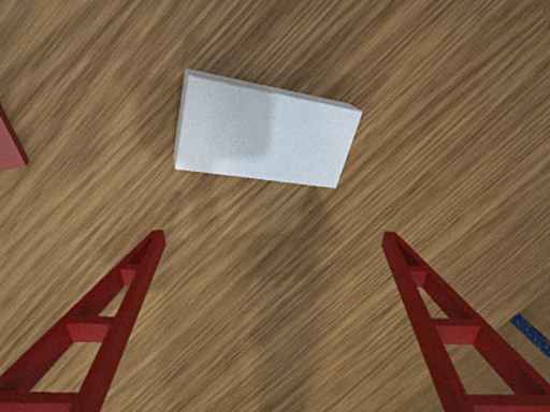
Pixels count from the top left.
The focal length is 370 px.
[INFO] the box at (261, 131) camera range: 24.9 centimeters
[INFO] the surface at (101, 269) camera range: 29.3 centimeters
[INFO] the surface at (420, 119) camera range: 30.8 centimeters
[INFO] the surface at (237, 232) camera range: 31.1 centimeters
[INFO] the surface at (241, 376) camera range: 40.3 centimeters
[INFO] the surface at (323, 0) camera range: 24.3 centimeters
